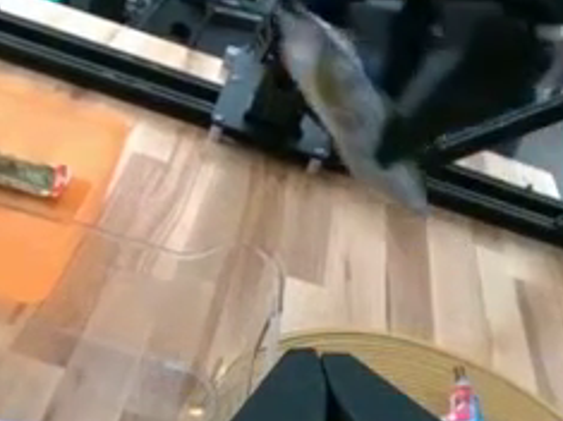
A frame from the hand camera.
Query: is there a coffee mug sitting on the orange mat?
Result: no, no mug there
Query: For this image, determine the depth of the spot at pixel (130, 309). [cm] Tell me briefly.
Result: The depth is 55.8 centimetres.
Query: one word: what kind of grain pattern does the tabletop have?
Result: wood
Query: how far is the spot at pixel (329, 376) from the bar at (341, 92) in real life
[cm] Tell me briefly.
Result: Roughly 27.2 centimetres in a straight line.
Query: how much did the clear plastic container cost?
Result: Can't tell its price from a photo.
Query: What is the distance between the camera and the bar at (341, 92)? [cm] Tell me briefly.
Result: Its depth is about 35.6 centimetres.
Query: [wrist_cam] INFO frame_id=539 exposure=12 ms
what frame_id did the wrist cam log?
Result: The logged frame_id is 539.
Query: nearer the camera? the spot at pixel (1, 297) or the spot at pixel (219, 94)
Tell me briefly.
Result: Looks like the spot at pixel (1, 297).
